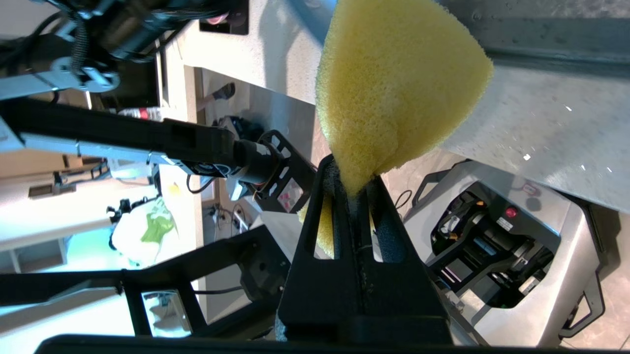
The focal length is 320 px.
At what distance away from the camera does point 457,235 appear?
1.11 meters

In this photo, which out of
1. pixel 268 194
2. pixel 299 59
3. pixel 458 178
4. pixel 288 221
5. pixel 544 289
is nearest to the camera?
pixel 288 221

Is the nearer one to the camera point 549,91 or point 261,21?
point 549,91

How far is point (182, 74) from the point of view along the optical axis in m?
1.16

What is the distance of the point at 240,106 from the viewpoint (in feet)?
9.20

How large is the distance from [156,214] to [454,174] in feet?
4.82

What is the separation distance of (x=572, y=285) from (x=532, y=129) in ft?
2.56

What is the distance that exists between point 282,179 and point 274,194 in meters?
0.04

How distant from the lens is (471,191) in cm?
103.4

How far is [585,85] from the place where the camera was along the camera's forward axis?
0.27m

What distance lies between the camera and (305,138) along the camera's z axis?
2119 mm

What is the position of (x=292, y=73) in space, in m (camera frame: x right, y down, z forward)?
(-0.045, -0.200, 0.600)

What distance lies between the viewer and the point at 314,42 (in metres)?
0.53

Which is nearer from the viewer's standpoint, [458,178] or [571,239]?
[571,239]

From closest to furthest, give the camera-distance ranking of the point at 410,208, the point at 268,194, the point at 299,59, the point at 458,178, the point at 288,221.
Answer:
the point at 288,221 < the point at 299,59 < the point at 268,194 < the point at 458,178 < the point at 410,208

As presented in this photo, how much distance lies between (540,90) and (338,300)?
318 millimetres

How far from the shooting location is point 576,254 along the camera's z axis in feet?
2.62

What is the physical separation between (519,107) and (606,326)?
1.13 meters

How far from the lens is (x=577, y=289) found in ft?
2.72

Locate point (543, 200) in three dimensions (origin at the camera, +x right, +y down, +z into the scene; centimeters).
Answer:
(62.5, 6.1, 85.9)

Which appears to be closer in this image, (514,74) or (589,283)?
(514,74)

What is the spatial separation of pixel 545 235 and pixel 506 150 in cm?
72.8

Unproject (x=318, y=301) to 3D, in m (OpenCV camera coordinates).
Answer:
(0.001, 0.030, 0.076)
